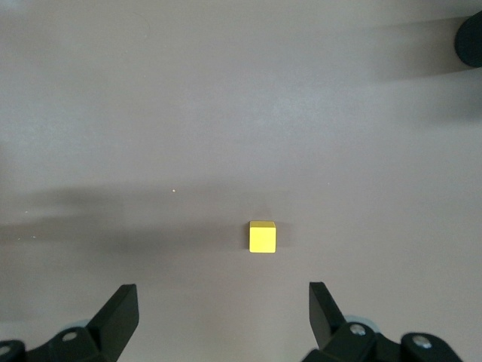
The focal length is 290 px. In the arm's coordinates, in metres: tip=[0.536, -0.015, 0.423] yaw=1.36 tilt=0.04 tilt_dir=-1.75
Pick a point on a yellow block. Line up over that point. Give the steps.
Yellow block: pixel (261, 230)
Where the gripper would land: (243, 186)
Error right in the image ≈ 0.035 m
Error up in the image ≈ -0.077 m
Image right, in the arm's axes = (cos(yaw), sin(yaw)) = (cos(1.36), sin(1.36)) = (0.209, 0.978)
Image up, in the arm's axes = (-sin(yaw), cos(yaw)) = (-0.978, 0.209)
Move = error right * image right + error up * image up = 0.035 * (0.209, 0.978) + (-0.077) * (-0.978, 0.209) = (0.083, 0.018) m
Target = tip + move = (0.536, -0.015) + (0.083, 0.018) = (0.619, 0.003) m
Length of the move = sqrt(0.083^2 + 0.018^2) = 0.085 m
Already lined up (within 0.02 m)? 0.085 >= 0.02, so no
